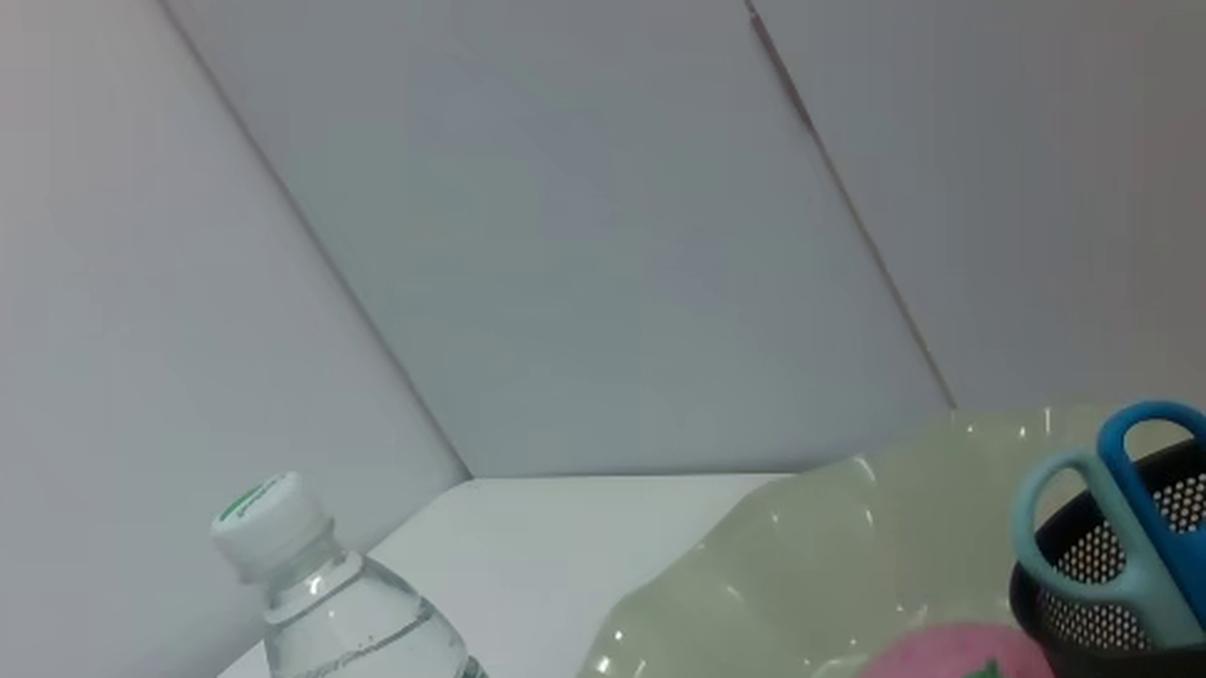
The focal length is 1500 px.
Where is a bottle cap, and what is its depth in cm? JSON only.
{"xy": [277, 514], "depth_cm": 43.2}
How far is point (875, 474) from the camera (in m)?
0.536
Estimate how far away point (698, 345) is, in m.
0.711
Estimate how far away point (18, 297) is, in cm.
86.4
